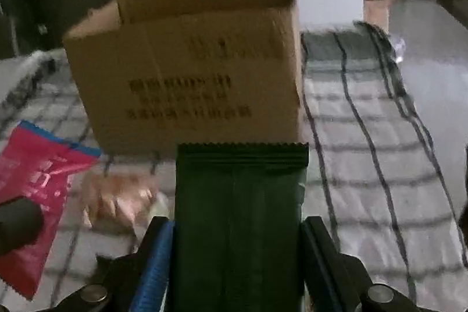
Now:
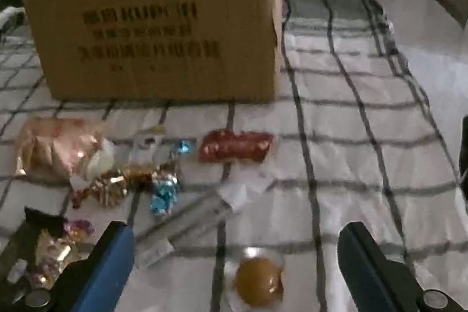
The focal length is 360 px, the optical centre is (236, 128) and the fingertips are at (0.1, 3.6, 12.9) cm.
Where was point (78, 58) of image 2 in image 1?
[125, 118]
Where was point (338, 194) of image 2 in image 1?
[355, 231]
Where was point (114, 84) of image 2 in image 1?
[158, 139]
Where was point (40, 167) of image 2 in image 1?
[104, 219]
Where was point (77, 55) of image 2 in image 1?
[125, 116]
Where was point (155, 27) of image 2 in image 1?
[195, 94]
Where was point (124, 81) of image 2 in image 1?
[167, 137]
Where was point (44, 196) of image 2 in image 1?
[111, 243]
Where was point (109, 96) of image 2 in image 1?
[152, 149]
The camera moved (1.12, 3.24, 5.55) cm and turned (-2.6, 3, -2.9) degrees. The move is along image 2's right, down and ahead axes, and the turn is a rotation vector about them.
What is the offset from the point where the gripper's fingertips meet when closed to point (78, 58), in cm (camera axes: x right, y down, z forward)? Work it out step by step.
Same point in image 1: (125, 118)
Lens distortion: too large to triangulate
Depth by eye ≈ 30.5 cm
Right of the camera ≈ -14.7 cm
Down from the camera ≈ -6.4 cm
From the fingertips = (right, down, depth) - fingertips = (-14.7, -6.4, 30.5) - (0.1, 3.6, 12.9) = (-14.8, -10.0, 17.6) cm
If I closed now, would that point be between the fingertips? no
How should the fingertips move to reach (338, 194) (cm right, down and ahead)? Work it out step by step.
Same point in image 1: (355, 231)
Lens distortion: too large to triangulate
Depth by eye ≈ 22.9 cm
Right of the camera ≈ 6.8 cm
Down from the camera ≈ 4.4 cm
From the fingertips = (right, down, depth) - fingertips = (6.8, 4.4, 22.9) - (0.1, 3.6, 12.9) = (6.7, 0.8, 10.0) cm
If I closed now, would that point be between the fingertips? no
